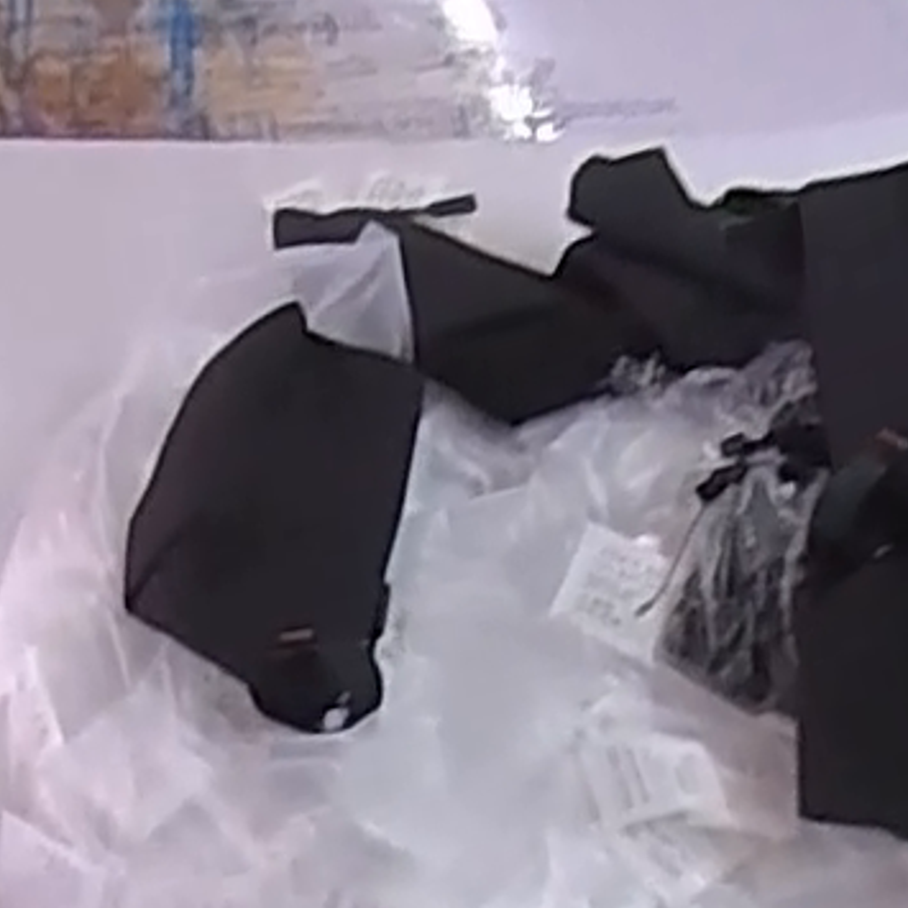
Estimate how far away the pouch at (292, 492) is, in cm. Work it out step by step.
Endpoints: (300, 306), (245, 690)
Physical size ≈ 13.5 cm
Size in the image = √((300 − 245)² + (690 − 306)²) = 388 px
Focal length ≈ 1670 px
Distance from the camera = focal length × physical size ÷ size in the image = 1670 × 13.5 ÷ 388 = 58.1 cm
